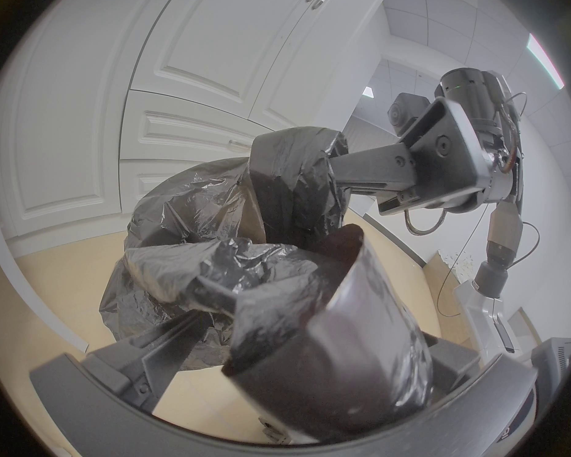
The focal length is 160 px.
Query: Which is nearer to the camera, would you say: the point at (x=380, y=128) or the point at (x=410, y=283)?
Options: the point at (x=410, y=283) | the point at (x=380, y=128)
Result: the point at (x=410, y=283)
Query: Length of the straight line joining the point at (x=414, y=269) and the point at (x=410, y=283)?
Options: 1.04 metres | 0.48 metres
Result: 0.48 metres
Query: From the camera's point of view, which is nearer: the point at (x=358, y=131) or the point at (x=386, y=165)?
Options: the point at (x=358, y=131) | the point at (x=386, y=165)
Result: the point at (x=386, y=165)
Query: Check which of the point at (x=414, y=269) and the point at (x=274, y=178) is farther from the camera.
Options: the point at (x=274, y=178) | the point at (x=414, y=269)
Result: the point at (x=414, y=269)
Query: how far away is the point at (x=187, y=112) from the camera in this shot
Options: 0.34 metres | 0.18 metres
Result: 0.34 metres
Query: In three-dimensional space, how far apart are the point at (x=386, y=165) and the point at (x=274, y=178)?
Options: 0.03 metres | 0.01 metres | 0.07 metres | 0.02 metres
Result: 0.07 metres
